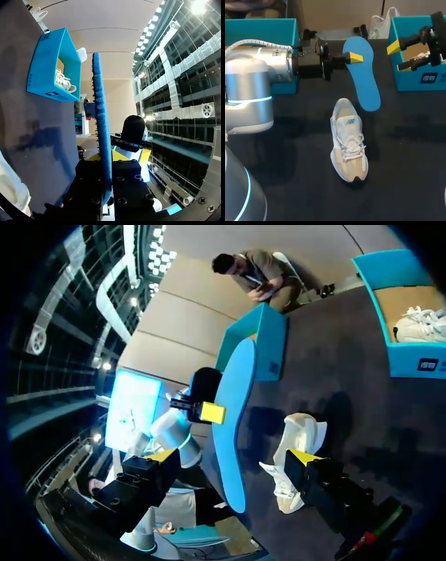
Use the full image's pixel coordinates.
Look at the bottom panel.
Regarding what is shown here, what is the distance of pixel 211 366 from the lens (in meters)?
2.286

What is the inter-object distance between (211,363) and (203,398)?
2.109m

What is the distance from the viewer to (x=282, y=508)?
29.6 centimetres

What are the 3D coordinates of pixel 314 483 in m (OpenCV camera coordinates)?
(0.046, 0.048, 0.062)

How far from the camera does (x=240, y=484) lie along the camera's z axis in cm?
16.2

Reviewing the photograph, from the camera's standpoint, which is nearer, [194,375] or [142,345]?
[194,375]

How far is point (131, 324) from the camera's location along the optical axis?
466.5 cm

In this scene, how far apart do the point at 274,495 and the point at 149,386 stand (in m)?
1.795

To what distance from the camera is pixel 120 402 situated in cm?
144.0

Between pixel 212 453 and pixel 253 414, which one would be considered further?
pixel 212 453

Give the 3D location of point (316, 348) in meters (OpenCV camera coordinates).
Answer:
(0.279, -0.164, 0.413)

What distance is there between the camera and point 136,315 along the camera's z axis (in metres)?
4.628

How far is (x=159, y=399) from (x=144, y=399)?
0.211 meters

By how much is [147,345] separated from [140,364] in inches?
12.78

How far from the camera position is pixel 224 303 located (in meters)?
2.226

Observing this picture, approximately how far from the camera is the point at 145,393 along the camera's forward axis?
162.4 centimetres

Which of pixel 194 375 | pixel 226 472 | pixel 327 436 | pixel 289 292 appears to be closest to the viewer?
pixel 226 472
